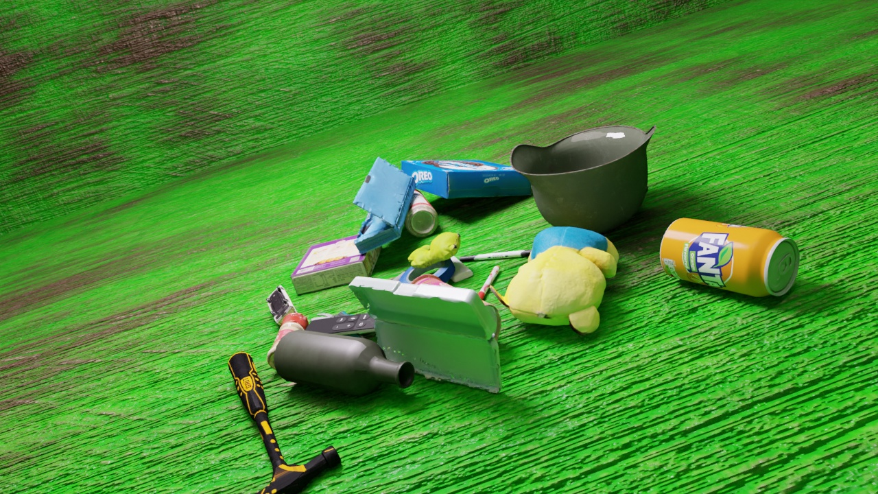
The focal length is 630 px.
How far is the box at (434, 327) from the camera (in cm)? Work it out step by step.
Edges: (355, 297), (499, 314)
True span ≈ 17.3 cm
Span in the image = √((499 - 355)² + (314 - 297)²) = 145 px
Depth = focal length · true span / span in the image = 630 · 17.3 / 145 = 75.2 cm
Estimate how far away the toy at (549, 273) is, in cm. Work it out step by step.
Edges: (494, 291), (599, 324)
True span ≈ 14.8 cm
Span in the image = √((599 - 494)² + (324 - 291)²) = 110 px
Depth = focal length · true span / span in the image = 630 · 14.8 / 110 = 84.8 cm
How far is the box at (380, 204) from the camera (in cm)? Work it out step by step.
Edges: (393, 164), (362, 253)
True span ≈ 17.8 cm
Span in the image = √((393 - 362)² + (253 - 164)²) = 94 px
Depth = focal length · true span / span in the image = 630 · 17.8 / 94 = 119.3 cm
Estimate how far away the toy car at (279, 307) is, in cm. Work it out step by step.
Edges: (279, 285), (293, 312)
True span ≈ 5.2 cm
Span in the image = √((293 - 279)² + (312 - 285)²) = 30 px
Depth = focal length · true span / span in the image = 630 · 5.2 / 30 = 109.2 cm
